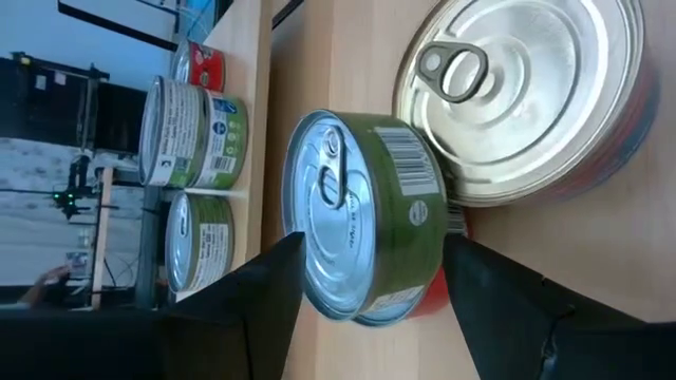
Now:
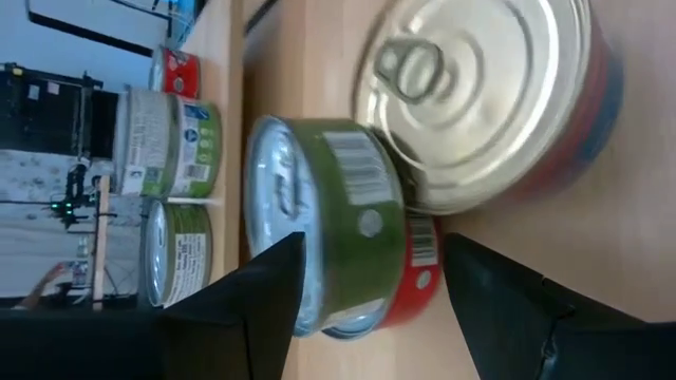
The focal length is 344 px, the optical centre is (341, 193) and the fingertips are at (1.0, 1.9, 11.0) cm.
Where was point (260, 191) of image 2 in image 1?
[300, 181]
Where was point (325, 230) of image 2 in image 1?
[377, 217]
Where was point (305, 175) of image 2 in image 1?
[357, 166]
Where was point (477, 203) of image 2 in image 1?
[515, 198]
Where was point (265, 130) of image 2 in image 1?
[311, 123]
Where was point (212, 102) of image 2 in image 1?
[238, 97]
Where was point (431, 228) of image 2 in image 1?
[462, 222]
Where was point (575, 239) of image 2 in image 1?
[603, 237]
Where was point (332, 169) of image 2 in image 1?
[385, 161]
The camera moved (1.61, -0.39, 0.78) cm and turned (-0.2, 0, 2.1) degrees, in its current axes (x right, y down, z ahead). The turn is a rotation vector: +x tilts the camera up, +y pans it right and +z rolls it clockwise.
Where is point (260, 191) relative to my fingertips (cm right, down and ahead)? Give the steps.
In image 1: (300, 181)
Lens distortion: small
With the camera's turn undone = (300, 181) rotated by (0.2, 0, -2.1) degrees = (300, 181)
Parallax in x = 300 - 260 = 40 px
Pixels from centre = 300 - 341 = -41 px
Depth = (focal length * move right - pixels from centre * move ahead) / parallax = (344 * 1.61 - (-41) * 0.78) / 40 = (553.84 - (-31.98)) / 40 = 585.82 / 40 = 14.6 cm
Right of the camera = (x - centre x) * depth / focal length = (260 - 341) * 14.6 / 344 = -3.4 cm
Down from the camera = (y - centre y) * depth / focal length = (191 - 193) * 14.6 / 344 = -0.1 cm
Offset = (right, down, depth) - fingertips = (-3.4, -0.1, 14.6) - (1.0, 1.9, 11.0) = (-4.4, -2.0, 3.6) cm
Would the fingertips close on that exact spot? no
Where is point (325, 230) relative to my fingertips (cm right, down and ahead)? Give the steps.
In image 1: (377, 217)
Lens distortion: small
With the camera's turn undone = (377, 217) rotated by (0.2, 0, -2.1) degrees = (378, 214)
Parallax in x = 378 - 325 = 53 px
Pixels from centre = 378 - 341 = 37 px
Depth = (focal length * move right - pixels from centre * move ahead) / parallax = (344 * 1.61 - 37 * 0.78) / 53 = (553.84 - 28.86) / 53 = 524.98 / 53 = 9.9 cm
Right of the camera = (x - centre x) * depth / focal length = (325 - 341) * 9.9 / 344 = -0.5 cm
Down from the camera = (y - centre y) * depth / focal length = (230 - 193) * 9.9 / 344 = 1.1 cm
Offset = (right, down, depth) - fingertips = (-0.5, 1.1, 9.9) - (1.0, 1.9, 11.0) = (-1.5, -0.8, -1.1) cm
Would the fingertips close on that exact spot? maybe
